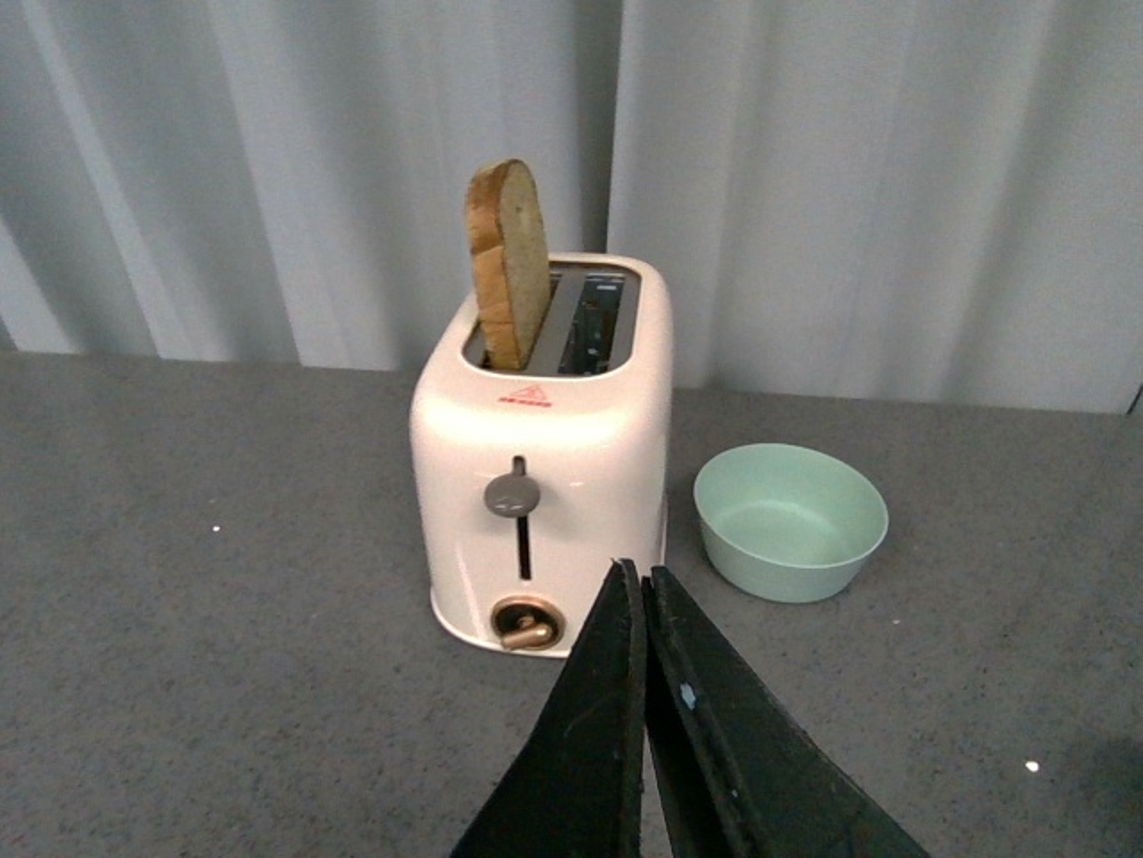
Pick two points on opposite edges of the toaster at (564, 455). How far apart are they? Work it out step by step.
True size ≈ 12.0 cm
Endpoints: (413, 451), (665, 458)
Size in pixels = √((665 - 413)² + (458 - 451)²) = 252 px
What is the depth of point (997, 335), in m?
0.600
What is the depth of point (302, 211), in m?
0.595
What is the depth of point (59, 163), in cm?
60.5
